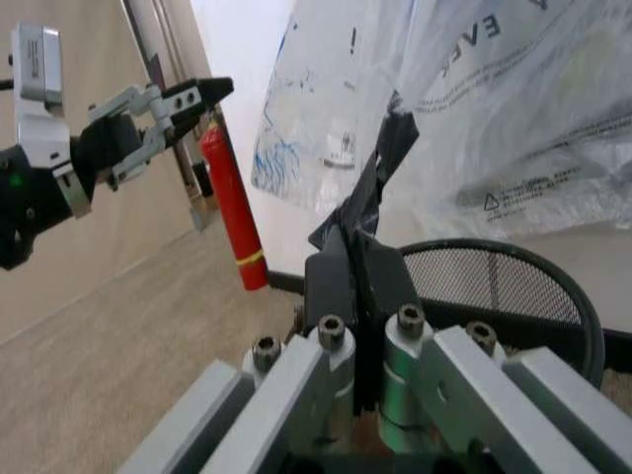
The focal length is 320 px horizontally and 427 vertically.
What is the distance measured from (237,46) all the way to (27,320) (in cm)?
164.9

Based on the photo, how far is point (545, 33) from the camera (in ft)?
1.207

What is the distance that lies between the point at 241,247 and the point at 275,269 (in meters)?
0.136

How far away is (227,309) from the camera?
1.060 meters

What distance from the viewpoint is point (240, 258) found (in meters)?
1.097

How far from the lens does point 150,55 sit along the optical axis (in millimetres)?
3733

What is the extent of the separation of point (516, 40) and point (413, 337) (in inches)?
16.38

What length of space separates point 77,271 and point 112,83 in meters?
0.837

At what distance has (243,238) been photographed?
42.20 inches

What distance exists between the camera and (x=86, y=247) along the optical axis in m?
1.777

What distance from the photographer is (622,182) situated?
1.177 ft

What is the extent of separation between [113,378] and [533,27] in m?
1.142

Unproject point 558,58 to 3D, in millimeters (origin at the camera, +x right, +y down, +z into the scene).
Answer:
(286, -155, 368)

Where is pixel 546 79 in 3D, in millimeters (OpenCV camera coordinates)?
(279, -141, 377)

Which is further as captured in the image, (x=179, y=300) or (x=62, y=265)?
(x=62, y=265)

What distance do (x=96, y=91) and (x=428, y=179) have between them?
6.683 feet

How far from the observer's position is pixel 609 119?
0.356 meters

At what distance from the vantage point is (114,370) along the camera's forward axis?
3.241 feet

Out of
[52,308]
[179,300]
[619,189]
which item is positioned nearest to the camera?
[619,189]

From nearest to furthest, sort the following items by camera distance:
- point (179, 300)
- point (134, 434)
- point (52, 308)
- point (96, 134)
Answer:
point (96, 134) < point (134, 434) < point (179, 300) < point (52, 308)

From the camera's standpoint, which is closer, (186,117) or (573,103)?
(186,117)

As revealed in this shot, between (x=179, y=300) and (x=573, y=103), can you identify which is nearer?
(x=573, y=103)

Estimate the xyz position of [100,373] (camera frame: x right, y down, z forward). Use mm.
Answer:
(-671, 324, 1005)
